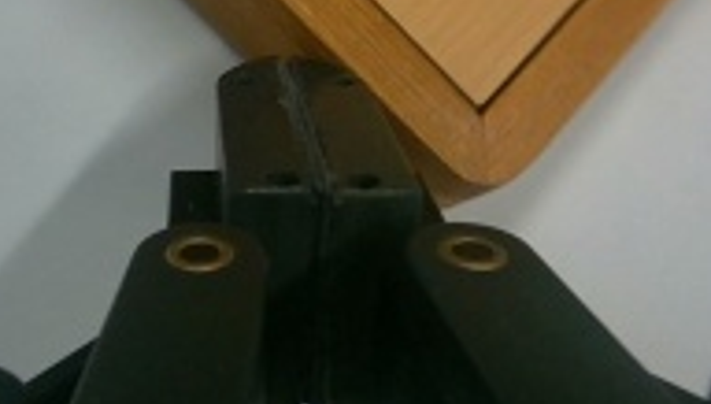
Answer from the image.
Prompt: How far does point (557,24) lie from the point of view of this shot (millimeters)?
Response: 127 millimeters from the camera.

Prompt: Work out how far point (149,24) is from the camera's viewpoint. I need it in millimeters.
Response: Looks like 112 millimeters.

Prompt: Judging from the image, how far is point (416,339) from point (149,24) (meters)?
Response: About 0.063 meters apart.

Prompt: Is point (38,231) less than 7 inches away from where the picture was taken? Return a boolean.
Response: true

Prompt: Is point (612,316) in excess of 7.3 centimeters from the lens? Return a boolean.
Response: true

